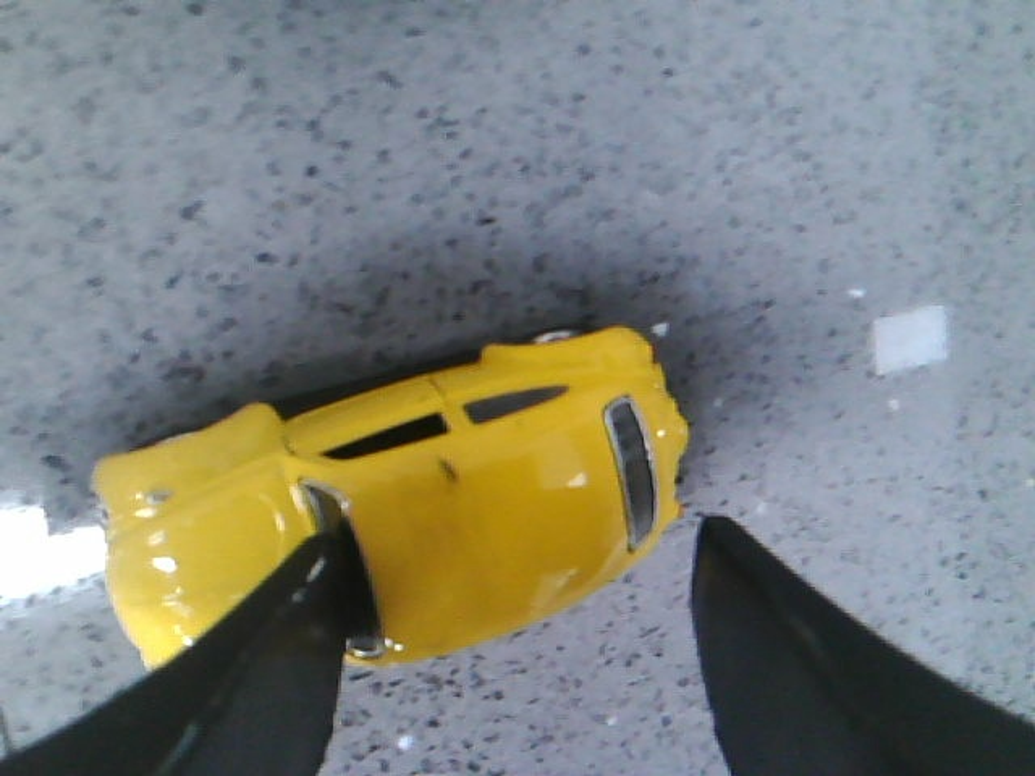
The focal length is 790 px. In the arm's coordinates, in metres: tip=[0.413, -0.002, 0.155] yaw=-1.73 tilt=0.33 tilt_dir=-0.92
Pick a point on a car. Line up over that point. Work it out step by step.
Car: pixel (490, 489)
Where the gripper would land: (528, 580)
Offset right in the image ≈ -0.005 m
Offset up in the image ≈ 0.014 m
Image right, in the arm's axes = (cos(yaw), sin(yaw)) = (cos(-1.73), sin(-1.73)) = (-0.159, -0.987)
Image up, in the arm's axes = (-sin(yaw), cos(yaw)) = (0.987, -0.159)
Move = offset right × image right + offset up × image up = -0.005 × (-0.159, -0.987) + 0.014 × (0.987, -0.159) = (0.015, 0.003) m
Target = tip + move = (0.413, -0.002) + (0.015, 0.003) = (0.428, 0.001) m
Length of the move = √(0.015² + 0.003²) = 0.015 m
Lined up to begin with (within 0.02 m)? 0.015 < 0.02, so yes
